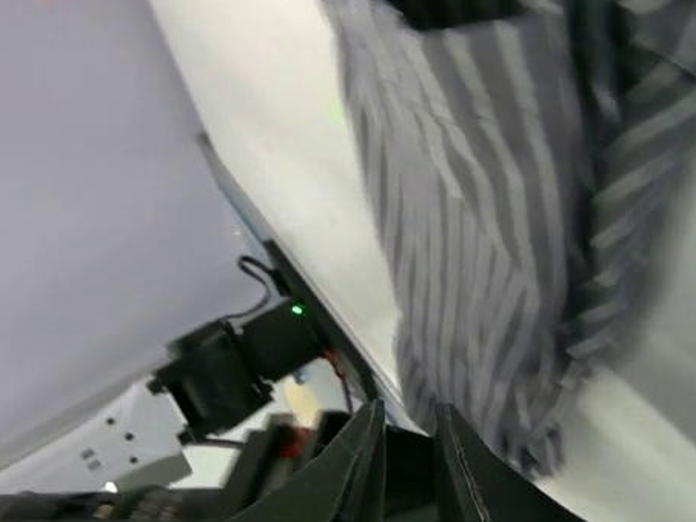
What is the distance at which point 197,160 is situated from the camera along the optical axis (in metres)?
0.758

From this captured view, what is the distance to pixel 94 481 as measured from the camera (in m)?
0.477

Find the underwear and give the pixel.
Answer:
(496, 197)

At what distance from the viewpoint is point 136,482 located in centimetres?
49.0

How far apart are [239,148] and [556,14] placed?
0.544 meters

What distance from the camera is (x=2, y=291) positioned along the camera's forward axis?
739mm

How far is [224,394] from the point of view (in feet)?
1.667

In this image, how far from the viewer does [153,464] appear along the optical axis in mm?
495

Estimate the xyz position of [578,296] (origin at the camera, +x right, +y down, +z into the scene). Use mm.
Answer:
(57, 9, 145)

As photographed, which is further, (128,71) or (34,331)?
(34,331)

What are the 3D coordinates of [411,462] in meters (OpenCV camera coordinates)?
(0.025, 0.077, 0.229)

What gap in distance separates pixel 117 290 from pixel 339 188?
0.570 metres

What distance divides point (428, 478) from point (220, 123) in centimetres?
51.9

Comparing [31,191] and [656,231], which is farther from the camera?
[31,191]

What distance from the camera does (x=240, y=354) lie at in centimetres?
52.1

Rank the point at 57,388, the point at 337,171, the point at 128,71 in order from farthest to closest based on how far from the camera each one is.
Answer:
the point at 57,388 → the point at 128,71 → the point at 337,171

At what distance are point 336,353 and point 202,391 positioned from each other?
12.2 cm

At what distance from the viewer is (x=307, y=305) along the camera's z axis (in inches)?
21.69
